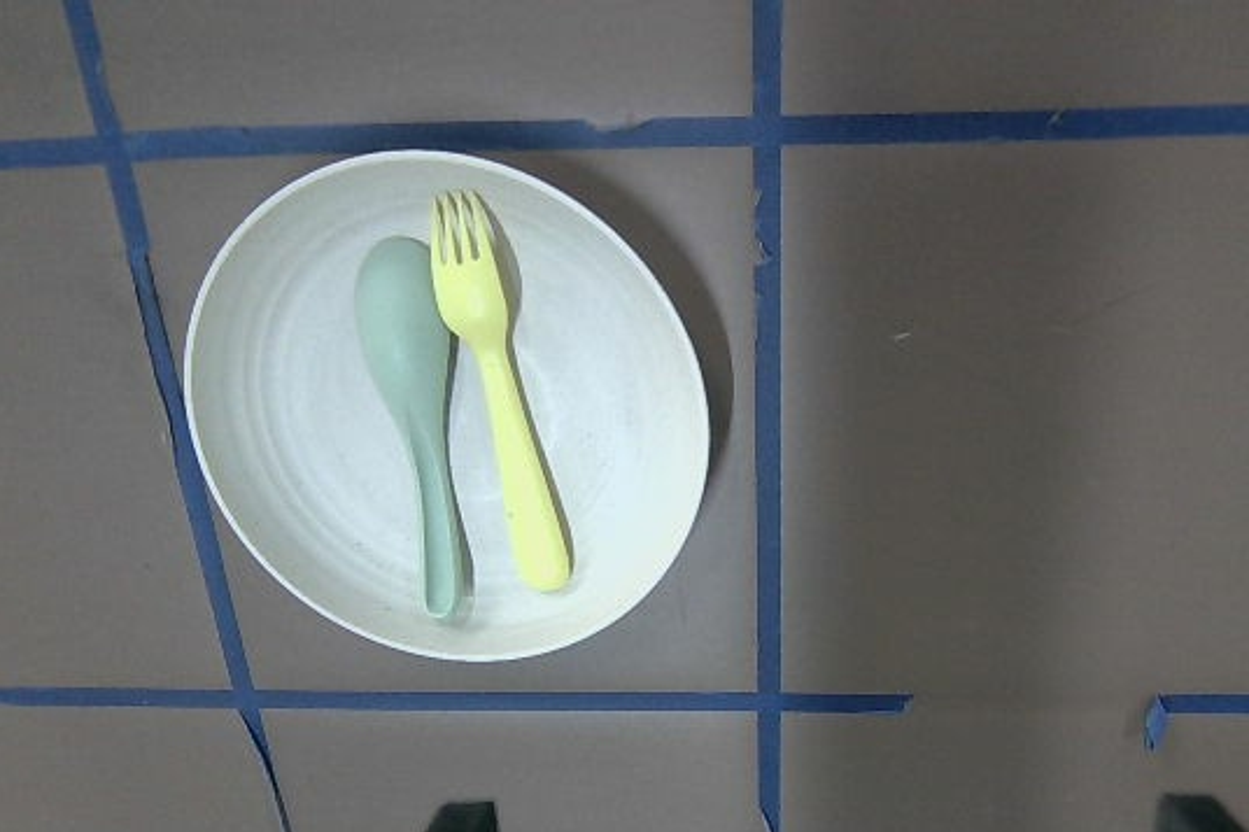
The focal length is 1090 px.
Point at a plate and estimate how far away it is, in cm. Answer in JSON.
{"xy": [299, 453], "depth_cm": 43.8}
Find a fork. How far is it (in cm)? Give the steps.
Pixel: (464, 269)
Edge pixels: (447, 192), (541, 589)
Apparent size = √((541 − 447)² + (589 − 192)²) = 408 px
Actual size ≈ 15.7 cm
Depth = focal length × actual size / apparent size = 1090 × 15.7 / 408 = 41.9 cm
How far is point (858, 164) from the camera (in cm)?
39.0
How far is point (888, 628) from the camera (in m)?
0.469
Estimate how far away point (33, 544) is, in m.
0.471
